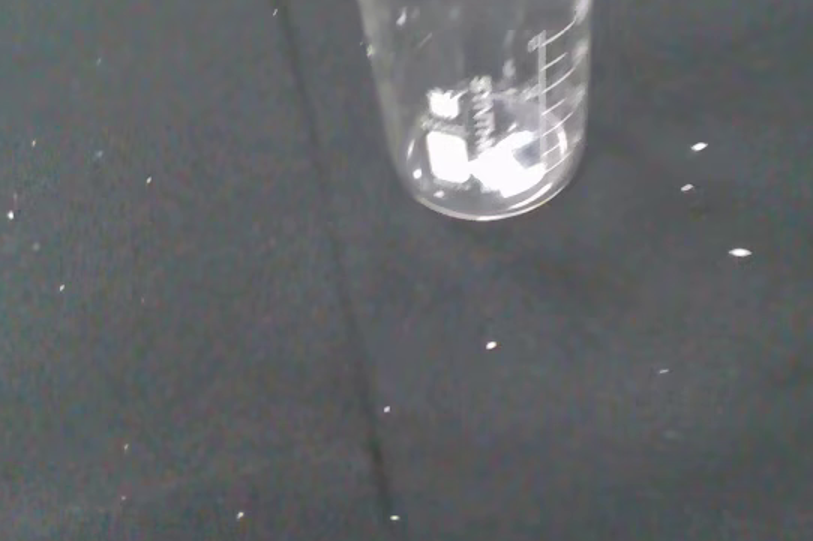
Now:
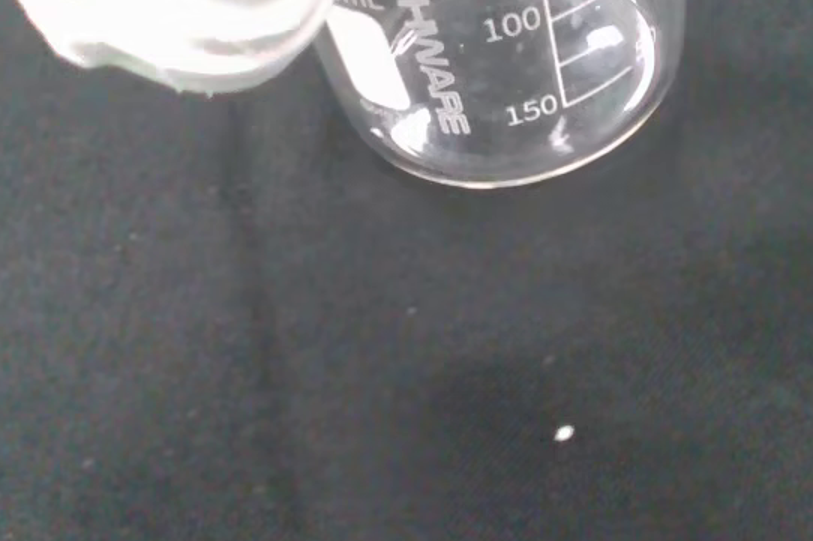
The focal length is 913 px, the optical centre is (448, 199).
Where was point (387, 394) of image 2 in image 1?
[398, 324]
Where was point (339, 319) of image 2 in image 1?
[373, 286]
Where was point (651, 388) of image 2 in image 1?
[529, 323]
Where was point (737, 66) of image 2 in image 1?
[601, 139]
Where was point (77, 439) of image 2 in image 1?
[245, 344]
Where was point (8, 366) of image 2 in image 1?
[205, 307]
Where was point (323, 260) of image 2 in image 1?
[364, 253]
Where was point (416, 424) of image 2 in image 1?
[412, 339]
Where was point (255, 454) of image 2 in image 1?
[334, 352]
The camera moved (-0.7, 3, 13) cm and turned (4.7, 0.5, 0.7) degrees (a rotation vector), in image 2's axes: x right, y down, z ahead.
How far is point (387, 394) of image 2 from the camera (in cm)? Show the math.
In image 1: (398, 324)
Lens distortion: small
With the camera's turn undone = (398, 324) rotated by (-4.7, -0.5, -0.7) degrees = (391, 402)
Parallax in y = 402 - 394 = 8 px, too small to triangulate
Estimated depth ≈ 13.4 cm
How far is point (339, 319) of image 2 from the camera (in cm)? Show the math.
In image 1: (373, 286)
Lens distortion: small
With the camera's turn undone = (373, 286) rotated by (-4.7, -0.5, -0.7) degrees = (366, 363)
Parallax in y = 363 - 319 = 44 px
Pixels from centre = 363 - 199 = 164 px
Depth = (focal length × move down - pixels from centre × move ahead) / parallax = (913 × 3 - 164 × 13) / 44 = (2739 - 2132) / 44 = 607 / 44 = 13.8 cm
